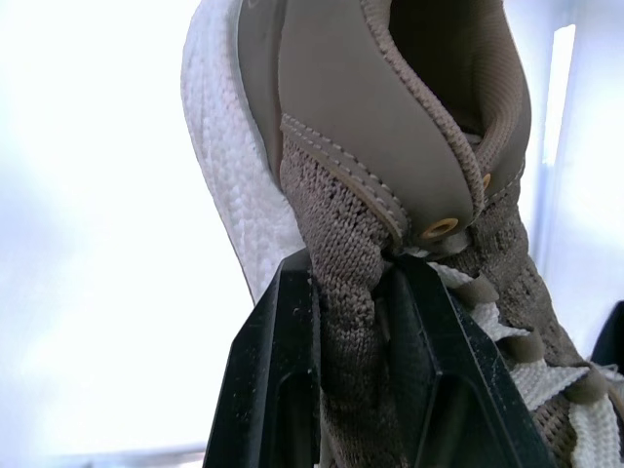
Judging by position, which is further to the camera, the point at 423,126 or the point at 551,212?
the point at 551,212

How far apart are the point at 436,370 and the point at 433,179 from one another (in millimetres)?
34

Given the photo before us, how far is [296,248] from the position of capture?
98mm

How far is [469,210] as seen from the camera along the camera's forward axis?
0.08m

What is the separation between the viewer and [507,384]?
0.06 m

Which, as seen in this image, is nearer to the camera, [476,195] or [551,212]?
[476,195]

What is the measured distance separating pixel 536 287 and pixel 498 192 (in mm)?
31

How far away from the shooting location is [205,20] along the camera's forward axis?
0.12 meters

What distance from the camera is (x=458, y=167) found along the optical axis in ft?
0.23

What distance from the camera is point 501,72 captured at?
0.09 meters

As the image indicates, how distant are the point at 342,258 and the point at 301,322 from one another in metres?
0.01

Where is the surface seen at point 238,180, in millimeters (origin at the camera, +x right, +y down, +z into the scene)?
(-22, -15, 115)

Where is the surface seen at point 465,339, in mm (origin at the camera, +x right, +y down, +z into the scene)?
(26, 18, 66)

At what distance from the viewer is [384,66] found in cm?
7.0

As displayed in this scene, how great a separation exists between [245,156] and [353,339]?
2.44 inches

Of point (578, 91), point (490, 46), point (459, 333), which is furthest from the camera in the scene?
point (578, 91)

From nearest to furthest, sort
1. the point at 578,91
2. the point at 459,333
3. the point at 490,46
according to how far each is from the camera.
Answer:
the point at 459,333, the point at 490,46, the point at 578,91

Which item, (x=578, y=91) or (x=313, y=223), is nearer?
(x=313, y=223)

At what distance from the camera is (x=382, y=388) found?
0.08 meters

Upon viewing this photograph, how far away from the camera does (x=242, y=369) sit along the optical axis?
0.06 meters

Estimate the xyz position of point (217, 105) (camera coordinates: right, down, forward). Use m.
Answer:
(-0.028, -0.038, 0.116)

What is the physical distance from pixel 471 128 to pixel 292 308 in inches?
2.59
